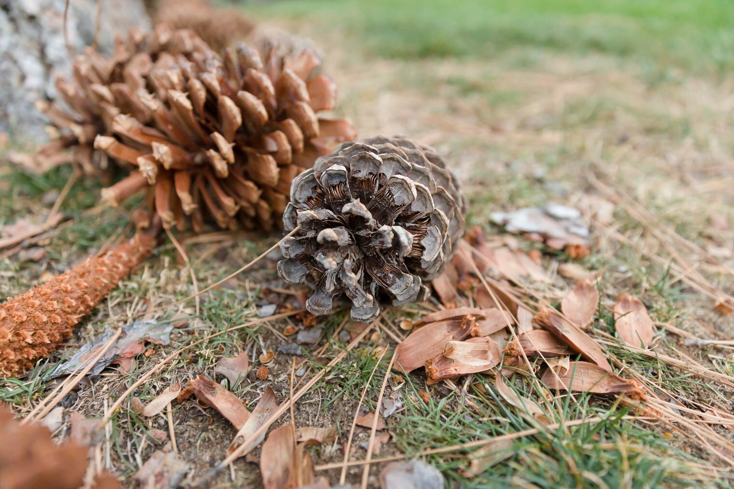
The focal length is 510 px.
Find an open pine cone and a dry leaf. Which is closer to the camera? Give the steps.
Open pine cone: at (198, 124), depth ≈ 26.2 cm
Dry leaf: at (119, 347), depth ≈ 22.2 cm
Compare the depths: 22.2 < 26.2
Answer: dry leaf
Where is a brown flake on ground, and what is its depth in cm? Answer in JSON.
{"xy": [591, 381], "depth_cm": 20.7}
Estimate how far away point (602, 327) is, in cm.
23.7
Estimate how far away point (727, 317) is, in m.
0.249
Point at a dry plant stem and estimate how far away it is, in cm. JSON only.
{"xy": [478, 442], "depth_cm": 18.5}
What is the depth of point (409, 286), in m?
0.217
